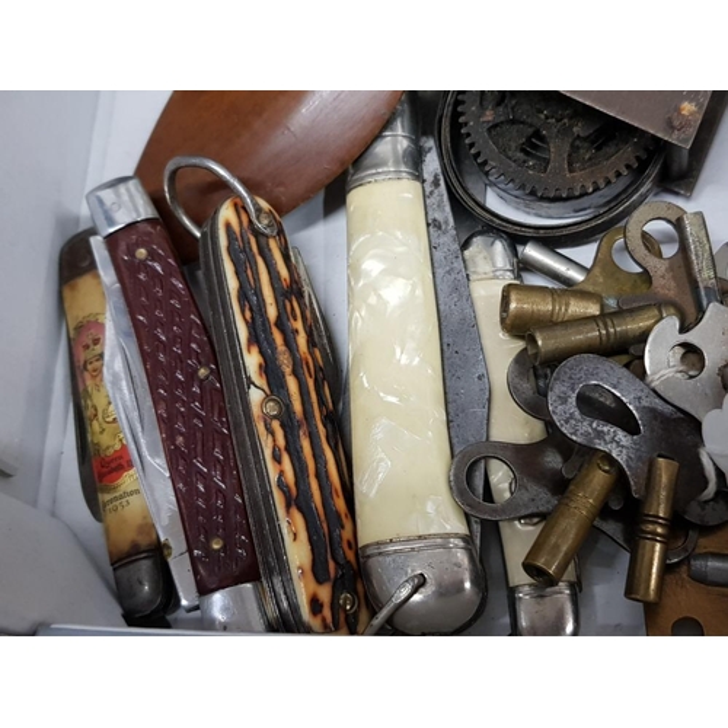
the stag handle pocket knife near (278, 411) distance to camera (centimeters) = 26.1
the varnished wood object near (258, 146) observed depth (centimeters) = 30.1
the brass fitting near (596, 334) depth estimate (centimeters) = 25.6
3D distance between the varnished wood object near (258, 146) and the mother-of-pearl handled pocket knife near (404, 396) (centimeters) = 7.3
viewer distance to the mother-of-pearl handled pocket knife near (404, 396) (centimeters) = 27.0
